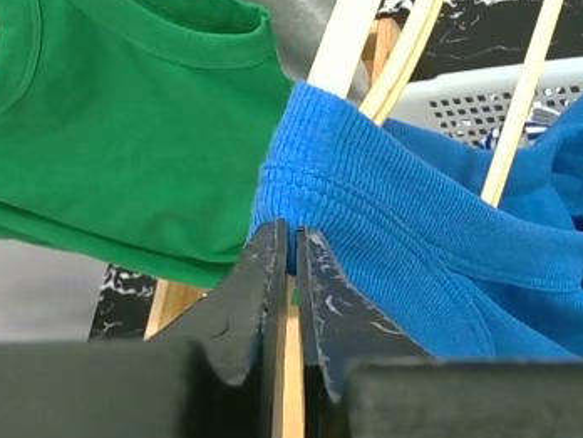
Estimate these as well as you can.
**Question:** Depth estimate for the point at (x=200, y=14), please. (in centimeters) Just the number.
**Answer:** 39.0

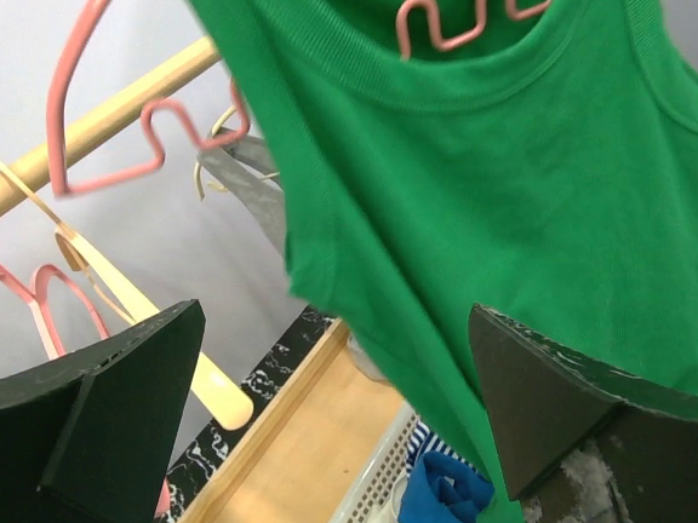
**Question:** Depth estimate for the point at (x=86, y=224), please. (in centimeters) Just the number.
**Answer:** 66.3

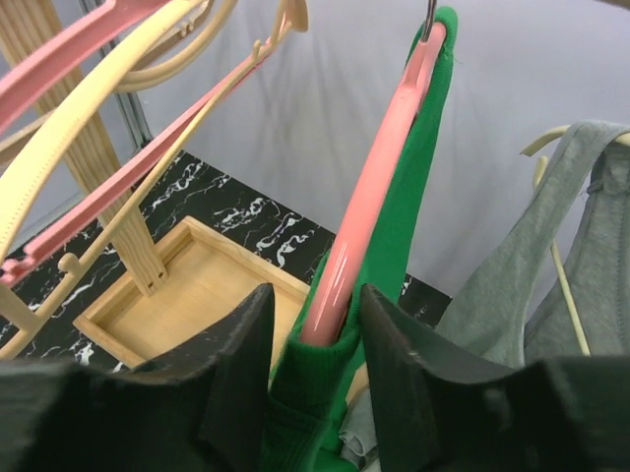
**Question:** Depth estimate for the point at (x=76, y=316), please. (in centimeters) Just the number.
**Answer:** 59.1

